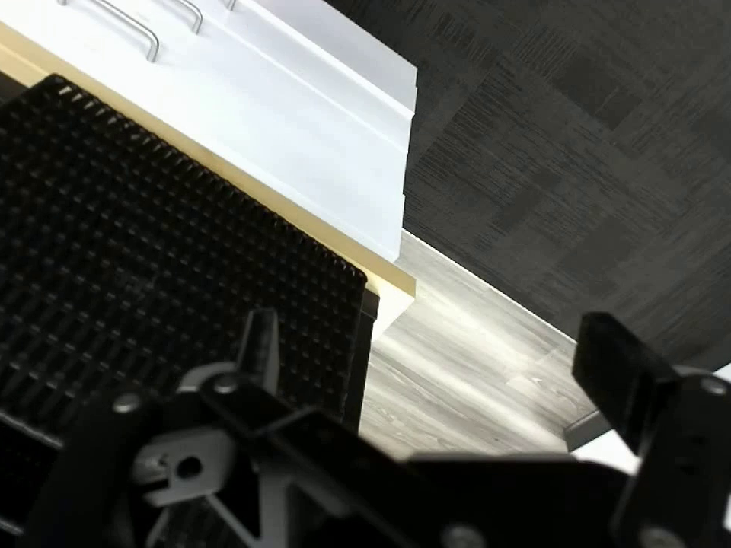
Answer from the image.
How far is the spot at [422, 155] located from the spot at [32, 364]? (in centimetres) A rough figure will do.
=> 130 centimeters
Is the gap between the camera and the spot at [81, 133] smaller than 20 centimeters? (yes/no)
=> No
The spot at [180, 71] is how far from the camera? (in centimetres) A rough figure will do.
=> 62 centimeters
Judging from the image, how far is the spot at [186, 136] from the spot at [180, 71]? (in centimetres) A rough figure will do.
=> 13 centimeters
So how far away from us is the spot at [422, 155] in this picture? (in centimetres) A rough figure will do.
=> 149 centimeters
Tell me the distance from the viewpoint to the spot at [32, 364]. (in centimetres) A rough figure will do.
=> 28 centimeters
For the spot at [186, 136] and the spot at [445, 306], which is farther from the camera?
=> The spot at [445, 306]
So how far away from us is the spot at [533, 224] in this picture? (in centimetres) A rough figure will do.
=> 157 centimeters
